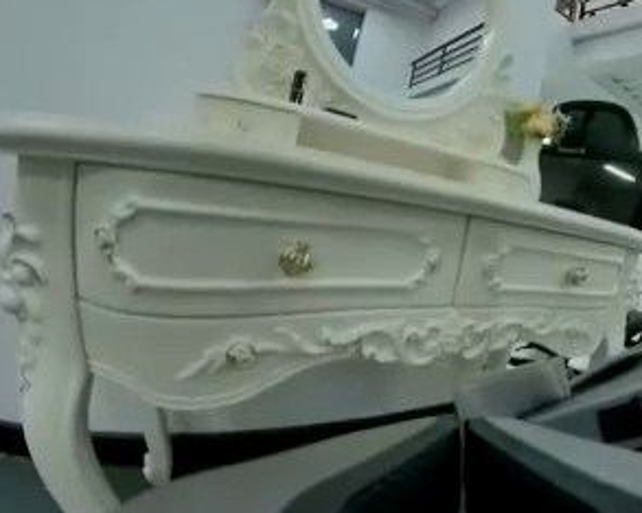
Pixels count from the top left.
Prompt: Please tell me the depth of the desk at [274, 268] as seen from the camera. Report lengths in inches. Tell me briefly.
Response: The camera is separated from the desk at [274, 268] by 12.5 in.

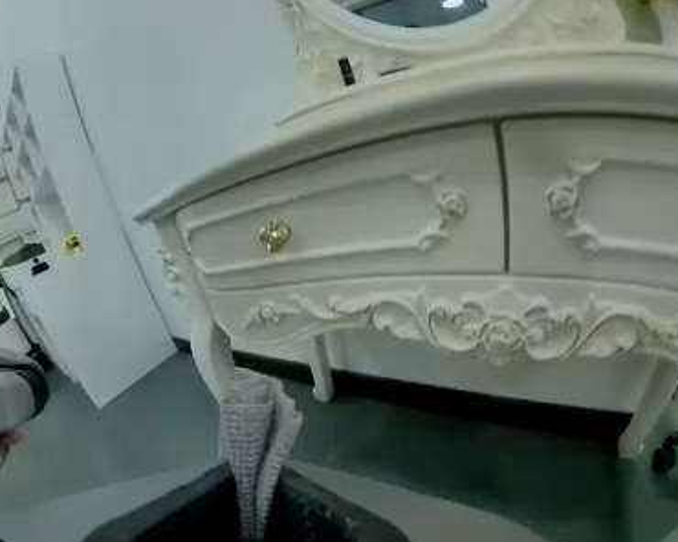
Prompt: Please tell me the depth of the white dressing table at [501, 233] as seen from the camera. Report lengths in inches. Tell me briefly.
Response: The camera is separated from the white dressing table at [501, 233] by 8.8 in.

